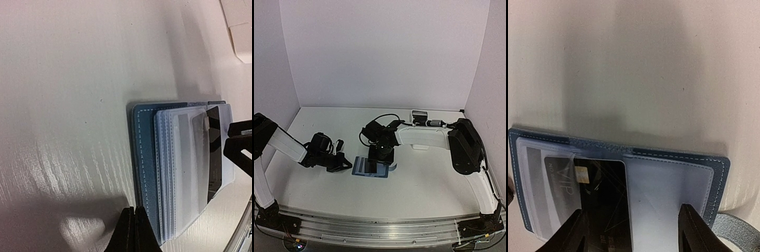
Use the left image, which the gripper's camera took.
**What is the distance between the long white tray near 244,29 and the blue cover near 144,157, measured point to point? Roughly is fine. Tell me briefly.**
Estimated: 31 centimeters.

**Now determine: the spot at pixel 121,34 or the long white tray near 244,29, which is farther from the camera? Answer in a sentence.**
I think the long white tray near 244,29.

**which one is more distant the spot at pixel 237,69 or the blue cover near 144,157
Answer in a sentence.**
The spot at pixel 237,69 is farther.

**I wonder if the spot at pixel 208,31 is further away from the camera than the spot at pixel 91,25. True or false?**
True

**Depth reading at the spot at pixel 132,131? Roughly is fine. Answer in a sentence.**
The camera is 10 centimeters from the spot at pixel 132,131.

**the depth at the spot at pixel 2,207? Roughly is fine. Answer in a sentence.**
The depth is 6 centimeters.

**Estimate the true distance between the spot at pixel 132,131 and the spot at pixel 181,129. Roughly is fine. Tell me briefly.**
Around 3 centimeters, point to point.

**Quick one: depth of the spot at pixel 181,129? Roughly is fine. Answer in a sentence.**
It's roughly 11 centimeters from the lens.

